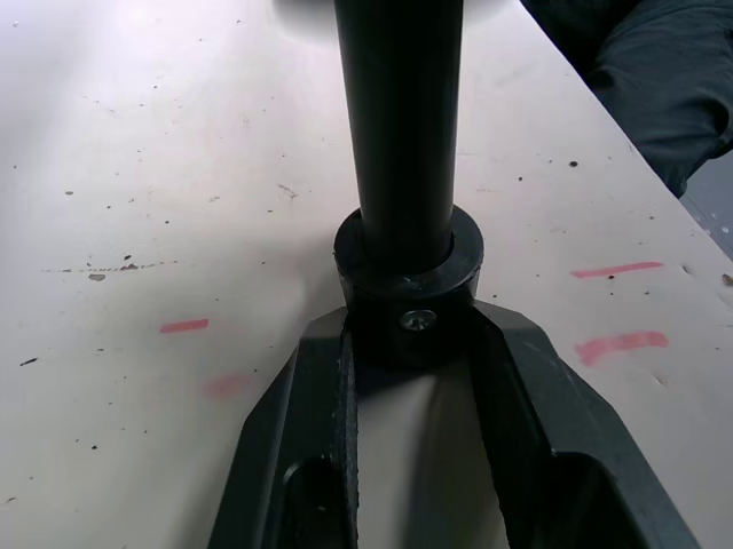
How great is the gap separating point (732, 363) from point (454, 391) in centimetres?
6.2

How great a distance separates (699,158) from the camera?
1.486 ft

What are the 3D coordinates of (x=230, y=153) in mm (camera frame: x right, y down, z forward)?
(-44, -40, 148)

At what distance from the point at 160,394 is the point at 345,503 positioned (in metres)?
0.057

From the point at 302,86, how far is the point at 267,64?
24 mm

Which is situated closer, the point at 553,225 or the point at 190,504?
the point at 190,504

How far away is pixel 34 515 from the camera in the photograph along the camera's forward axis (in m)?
0.086

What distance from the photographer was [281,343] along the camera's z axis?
0.105 m

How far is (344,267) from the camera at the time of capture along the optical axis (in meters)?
0.083

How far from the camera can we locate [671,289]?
0.109m

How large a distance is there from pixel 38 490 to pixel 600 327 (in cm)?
12.4

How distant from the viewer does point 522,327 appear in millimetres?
79

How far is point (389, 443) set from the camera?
0.295 ft

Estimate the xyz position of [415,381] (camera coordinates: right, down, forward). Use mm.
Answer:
(11, 23, 97)

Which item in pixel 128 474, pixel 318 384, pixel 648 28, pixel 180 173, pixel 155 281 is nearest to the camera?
pixel 318 384

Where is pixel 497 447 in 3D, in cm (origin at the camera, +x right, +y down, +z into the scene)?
(2.2, 2.9, 7.5)

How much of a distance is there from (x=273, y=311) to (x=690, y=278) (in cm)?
10.4

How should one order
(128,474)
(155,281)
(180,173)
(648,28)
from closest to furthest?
(128,474)
(155,281)
(180,173)
(648,28)

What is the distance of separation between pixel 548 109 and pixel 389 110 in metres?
0.117

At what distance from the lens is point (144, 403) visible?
98 millimetres

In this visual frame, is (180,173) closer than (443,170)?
No

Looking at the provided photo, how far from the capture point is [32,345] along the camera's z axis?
10.9 centimetres
